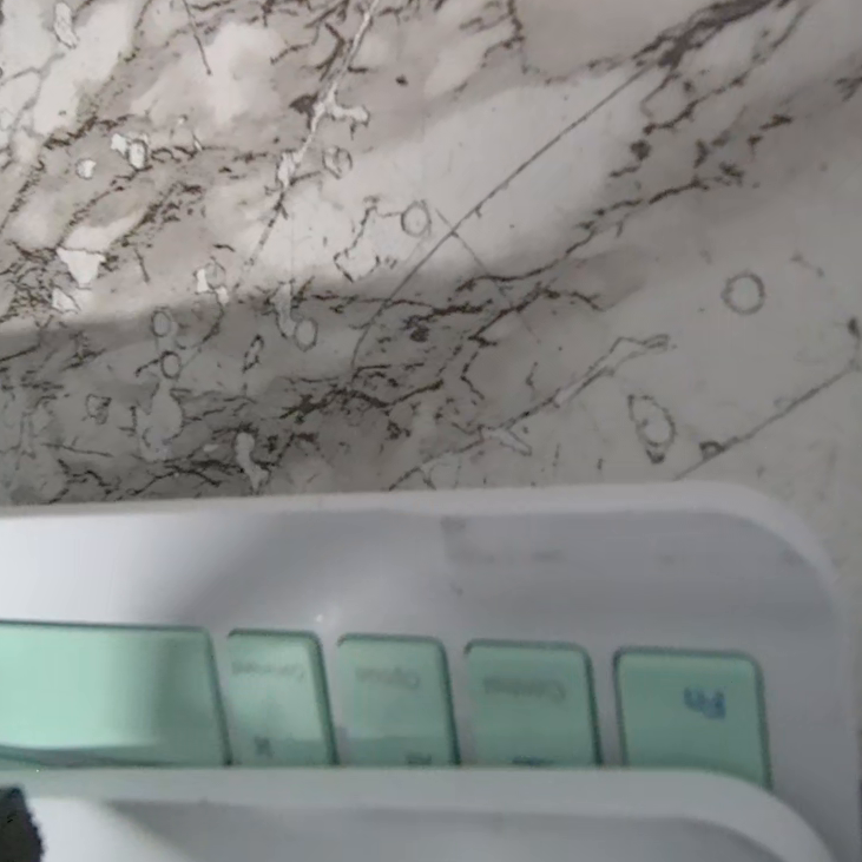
In this image, is the mint green keypad at (530, 693) narrower than 30 millimeters?
Answer: Yes
How much distance separates the camera from the mint green keypad at (530, 693)? (Unit: mm)
Answer: 102 millimeters
